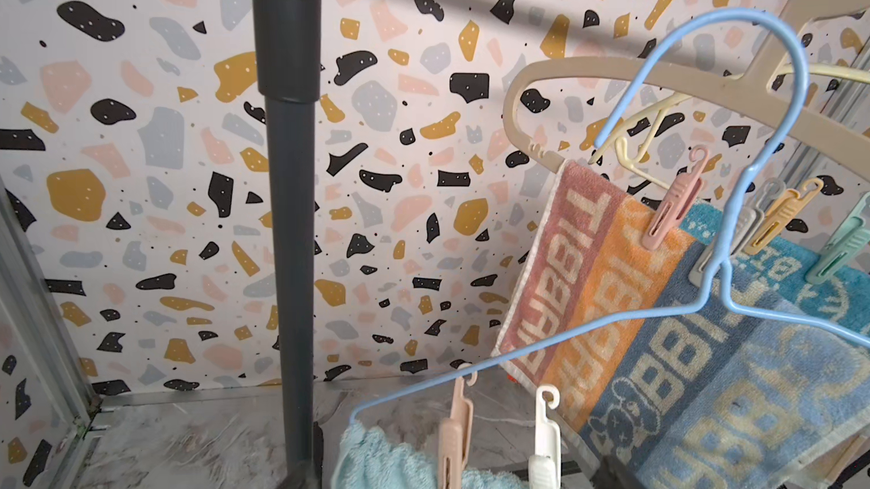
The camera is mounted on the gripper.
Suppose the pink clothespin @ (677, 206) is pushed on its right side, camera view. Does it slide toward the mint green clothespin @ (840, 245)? no
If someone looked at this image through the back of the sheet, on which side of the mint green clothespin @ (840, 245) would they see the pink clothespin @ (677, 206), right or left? right
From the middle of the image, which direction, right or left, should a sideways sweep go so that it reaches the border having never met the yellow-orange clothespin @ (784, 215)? left
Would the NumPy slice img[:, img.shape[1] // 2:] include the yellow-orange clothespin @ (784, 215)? yes
